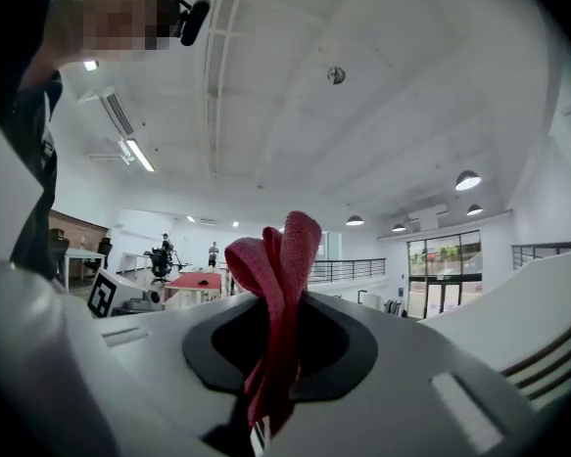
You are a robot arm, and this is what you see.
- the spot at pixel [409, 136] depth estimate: 1.987 meters
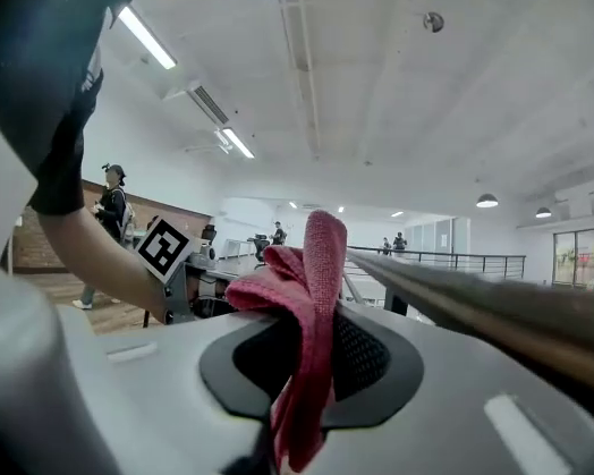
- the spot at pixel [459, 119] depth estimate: 1.734 meters
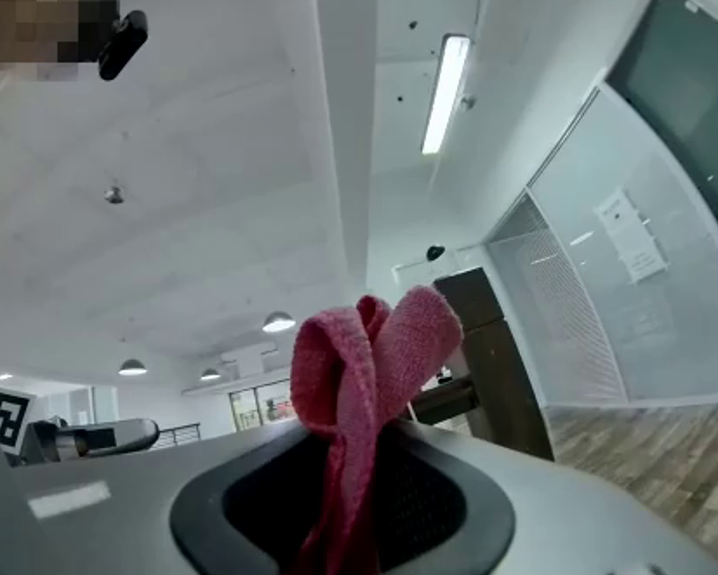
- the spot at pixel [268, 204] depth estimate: 3.043 meters
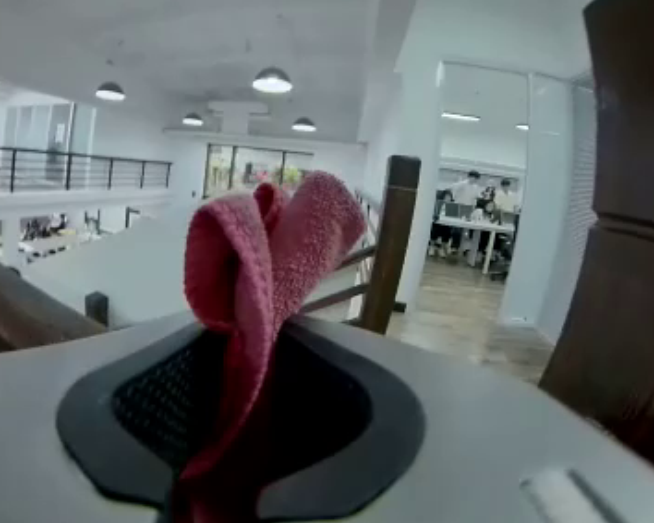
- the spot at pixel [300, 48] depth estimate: 3.353 meters
